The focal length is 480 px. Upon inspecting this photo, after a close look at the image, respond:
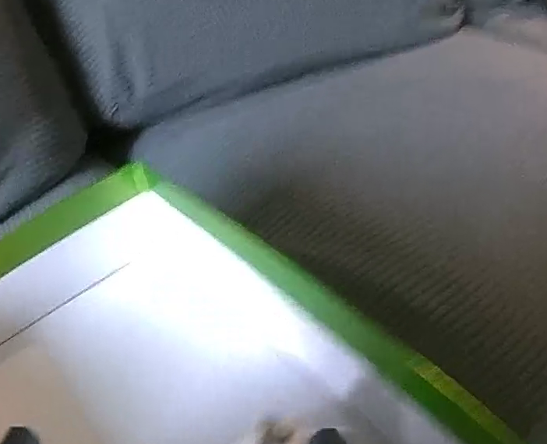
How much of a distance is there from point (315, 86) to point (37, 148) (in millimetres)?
311

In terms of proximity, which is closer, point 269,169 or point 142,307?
point 142,307

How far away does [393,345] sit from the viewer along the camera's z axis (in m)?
0.159

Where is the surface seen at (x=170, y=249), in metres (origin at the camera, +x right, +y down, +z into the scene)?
(-0.065, 0.017, 0.296)

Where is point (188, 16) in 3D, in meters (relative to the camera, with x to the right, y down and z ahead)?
(-0.077, -0.213, 0.454)

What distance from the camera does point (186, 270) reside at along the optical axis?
0.290 meters

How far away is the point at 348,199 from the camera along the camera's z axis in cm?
36.0

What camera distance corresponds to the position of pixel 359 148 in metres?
0.420

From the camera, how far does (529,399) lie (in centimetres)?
21.6

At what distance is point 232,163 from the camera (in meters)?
0.416

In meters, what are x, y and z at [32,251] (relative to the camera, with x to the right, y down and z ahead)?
(-0.139, 0.014, 0.252)

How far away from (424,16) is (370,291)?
535 mm

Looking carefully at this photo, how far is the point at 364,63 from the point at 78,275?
1.513 feet

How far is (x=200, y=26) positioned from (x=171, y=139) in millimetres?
125

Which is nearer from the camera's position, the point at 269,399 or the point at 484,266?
the point at 269,399

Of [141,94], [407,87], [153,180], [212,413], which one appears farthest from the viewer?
[407,87]

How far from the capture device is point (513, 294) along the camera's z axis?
0.273 m

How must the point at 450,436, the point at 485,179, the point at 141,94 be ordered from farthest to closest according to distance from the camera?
the point at 141,94 > the point at 485,179 > the point at 450,436

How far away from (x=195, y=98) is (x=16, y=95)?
188mm

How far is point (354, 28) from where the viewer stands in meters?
0.574

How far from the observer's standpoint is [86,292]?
286mm

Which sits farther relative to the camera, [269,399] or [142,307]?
[142,307]

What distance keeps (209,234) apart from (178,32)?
299mm
